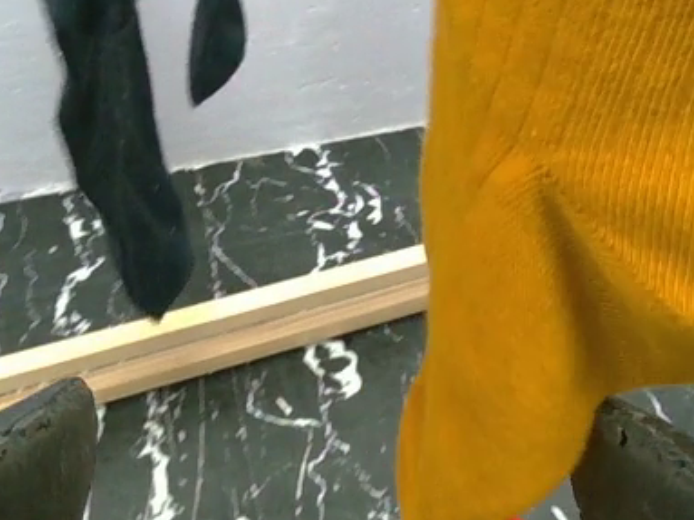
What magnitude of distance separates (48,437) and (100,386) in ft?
0.886

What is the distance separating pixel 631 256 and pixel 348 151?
0.441m

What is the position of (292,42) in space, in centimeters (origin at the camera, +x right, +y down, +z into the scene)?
(-3.3, -13.2, 48.6)

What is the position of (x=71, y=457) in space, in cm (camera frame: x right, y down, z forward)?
(-4.7, 3.4, 13.3)

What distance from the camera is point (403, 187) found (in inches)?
19.81

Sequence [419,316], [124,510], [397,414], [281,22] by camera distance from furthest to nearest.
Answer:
[281,22], [419,316], [397,414], [124,510]

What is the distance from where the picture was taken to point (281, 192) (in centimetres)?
50.3

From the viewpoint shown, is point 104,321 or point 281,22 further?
point 281,22

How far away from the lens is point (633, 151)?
0.093 meters

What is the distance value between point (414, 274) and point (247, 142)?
0.177 metres

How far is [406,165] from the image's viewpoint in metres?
0.519

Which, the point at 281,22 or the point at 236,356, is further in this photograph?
the point at 281,22

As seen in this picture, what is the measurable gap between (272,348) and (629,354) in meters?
0.308

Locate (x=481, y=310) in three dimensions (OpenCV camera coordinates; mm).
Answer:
(19, 7, 113)

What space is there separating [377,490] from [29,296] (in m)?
0.232

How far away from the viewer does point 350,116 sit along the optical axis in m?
0.530

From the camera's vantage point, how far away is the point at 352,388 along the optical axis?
15.61 inches

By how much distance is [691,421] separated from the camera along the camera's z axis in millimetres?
377

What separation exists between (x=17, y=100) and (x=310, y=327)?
22.9 centimetres

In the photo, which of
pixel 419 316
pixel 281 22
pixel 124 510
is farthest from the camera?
pixel 281 22

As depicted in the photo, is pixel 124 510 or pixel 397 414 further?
pixel 397 414

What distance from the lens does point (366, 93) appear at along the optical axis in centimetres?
52.3

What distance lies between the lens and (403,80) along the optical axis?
0.523 m
